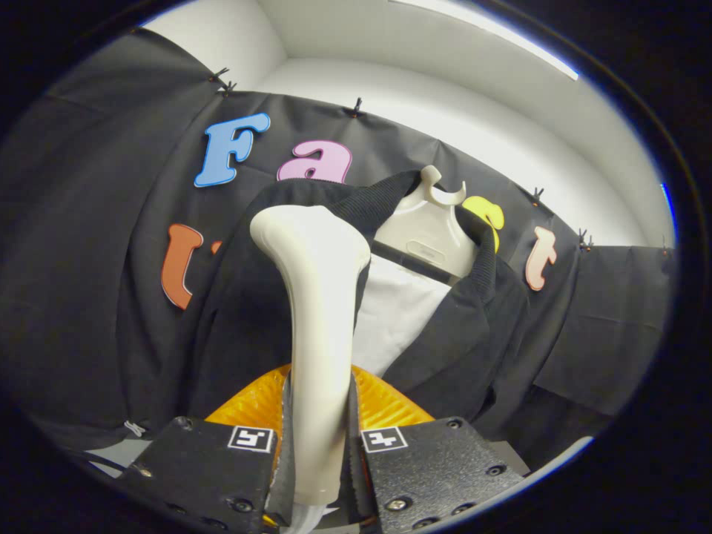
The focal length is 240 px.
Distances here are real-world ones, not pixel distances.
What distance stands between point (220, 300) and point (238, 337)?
0.164 feet

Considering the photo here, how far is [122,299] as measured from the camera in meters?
0.534

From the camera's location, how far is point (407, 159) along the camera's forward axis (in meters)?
0.737

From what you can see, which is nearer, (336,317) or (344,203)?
(336,317)

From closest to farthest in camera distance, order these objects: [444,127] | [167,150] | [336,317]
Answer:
[336,317] < [167,150] < [444,127]

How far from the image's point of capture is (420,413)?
8.0 cm

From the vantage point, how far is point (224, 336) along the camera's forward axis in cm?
19.7

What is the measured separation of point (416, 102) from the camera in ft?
2.544

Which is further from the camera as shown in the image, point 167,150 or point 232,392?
point 167,150

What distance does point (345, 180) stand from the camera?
725mm

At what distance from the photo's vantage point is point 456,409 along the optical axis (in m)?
0.221

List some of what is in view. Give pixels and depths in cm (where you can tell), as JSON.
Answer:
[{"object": "dark jacket", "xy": [258, 312], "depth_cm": 20.6}, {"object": "cream garment steamer", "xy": [317, 312], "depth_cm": 11.4}, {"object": "cream plastic hanger", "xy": [429, 222]}, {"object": "white shirt", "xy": [395, 312], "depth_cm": 23.6}]

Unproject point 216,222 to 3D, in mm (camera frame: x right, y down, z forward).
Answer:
(-440, -169, 661)

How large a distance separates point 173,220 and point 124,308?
0.435 m

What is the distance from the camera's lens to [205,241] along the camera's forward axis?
0.654 metres

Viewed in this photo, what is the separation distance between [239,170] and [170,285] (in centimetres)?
51.0

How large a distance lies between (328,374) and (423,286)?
164 mm

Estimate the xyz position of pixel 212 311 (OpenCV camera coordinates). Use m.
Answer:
(-0.146, 0.053, 0.210)
